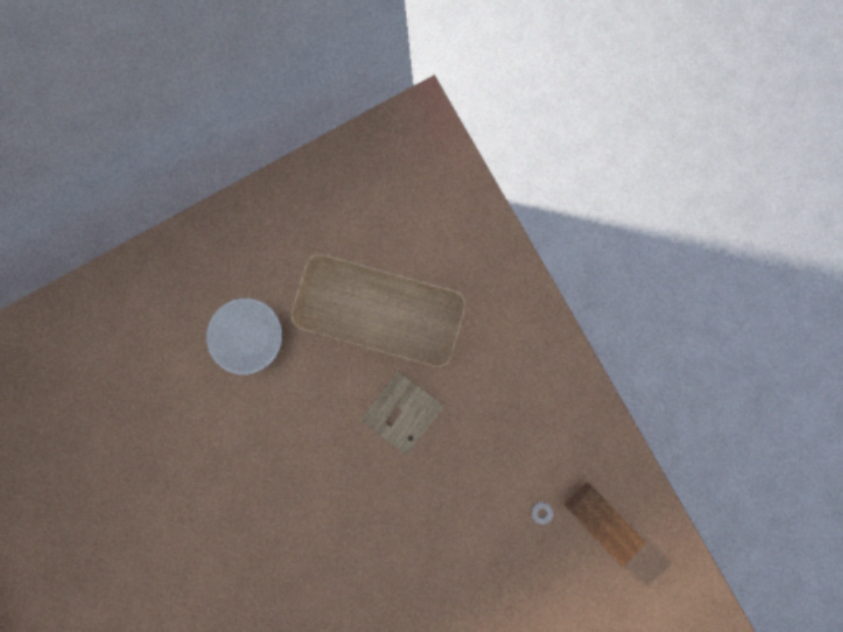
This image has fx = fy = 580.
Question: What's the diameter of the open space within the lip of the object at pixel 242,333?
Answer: 0.096 m.

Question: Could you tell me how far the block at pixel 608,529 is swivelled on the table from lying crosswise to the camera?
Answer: 47°.

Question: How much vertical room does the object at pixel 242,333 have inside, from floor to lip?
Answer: 0.030 m.

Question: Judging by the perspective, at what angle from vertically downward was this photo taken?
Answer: 5°.

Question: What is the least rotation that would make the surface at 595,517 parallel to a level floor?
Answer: 0°.

